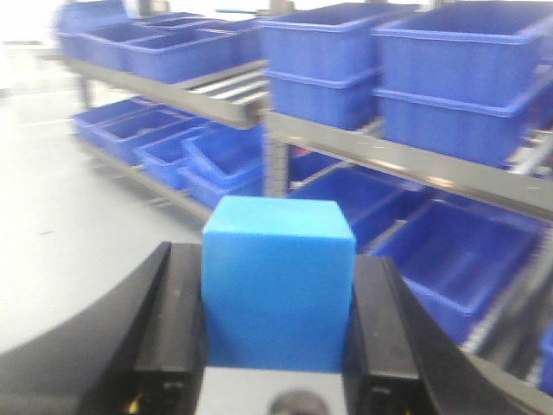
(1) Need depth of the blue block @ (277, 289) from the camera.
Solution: around 0.10m
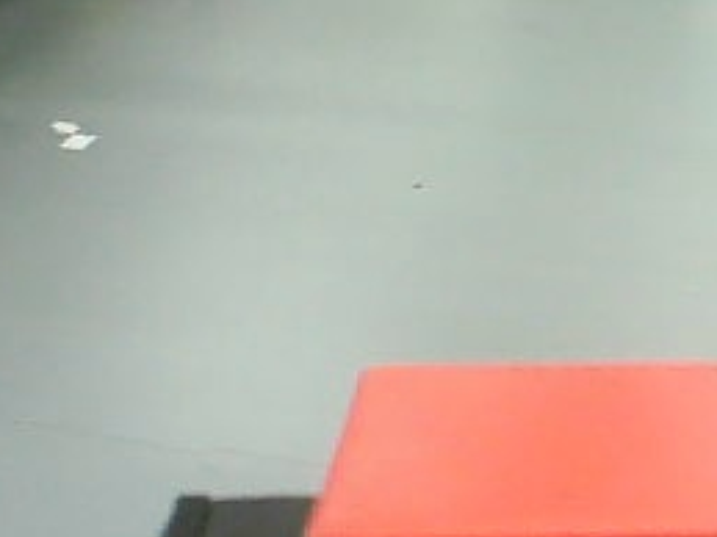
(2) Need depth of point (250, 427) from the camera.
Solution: around 1.85m
